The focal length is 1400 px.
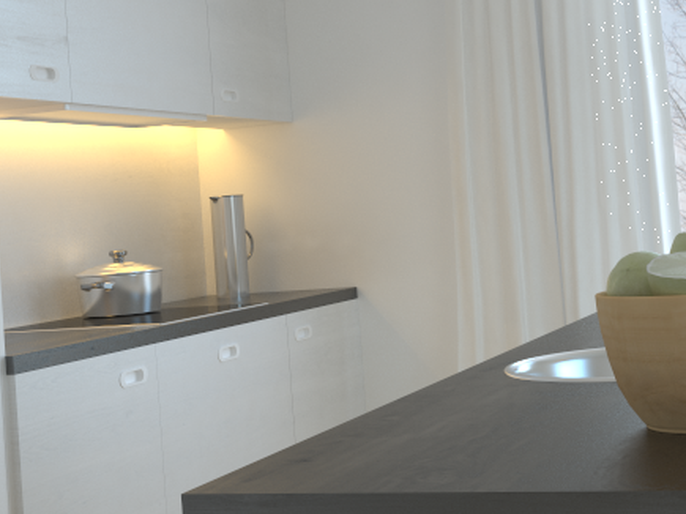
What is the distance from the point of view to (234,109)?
4574mm

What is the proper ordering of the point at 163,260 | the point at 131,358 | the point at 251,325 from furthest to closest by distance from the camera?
the point at 163,260 > the point at 251,325 > the point at 131,358

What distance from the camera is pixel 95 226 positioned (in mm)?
4497

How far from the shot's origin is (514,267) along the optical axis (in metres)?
4.59

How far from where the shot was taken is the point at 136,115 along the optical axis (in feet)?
13.6

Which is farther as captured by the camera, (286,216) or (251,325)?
(286,216)

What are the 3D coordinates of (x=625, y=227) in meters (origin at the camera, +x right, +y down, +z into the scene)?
(0.91, -0.09, 4.46)

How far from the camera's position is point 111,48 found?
389 cm

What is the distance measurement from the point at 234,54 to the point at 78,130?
1.87 ft

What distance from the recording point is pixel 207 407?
388 cm

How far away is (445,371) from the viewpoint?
4.83 metres

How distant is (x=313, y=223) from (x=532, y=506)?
3.82 meters

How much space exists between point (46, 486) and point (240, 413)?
0.96 m

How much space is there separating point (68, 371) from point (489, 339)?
1789 mm

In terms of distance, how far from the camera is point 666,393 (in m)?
1.38

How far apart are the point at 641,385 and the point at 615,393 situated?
1.10 feet

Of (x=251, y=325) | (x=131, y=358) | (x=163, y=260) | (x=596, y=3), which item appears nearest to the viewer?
(x=131, y=358)

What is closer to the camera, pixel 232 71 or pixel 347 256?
pixel 232 71

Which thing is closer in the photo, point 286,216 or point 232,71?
point 232,71

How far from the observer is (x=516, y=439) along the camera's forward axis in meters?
1.45

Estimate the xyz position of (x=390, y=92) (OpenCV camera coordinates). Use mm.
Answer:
(165, -576, 4850)

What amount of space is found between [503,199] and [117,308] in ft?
4.32

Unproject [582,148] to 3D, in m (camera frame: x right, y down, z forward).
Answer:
(0.78, -0.35, 4.50)
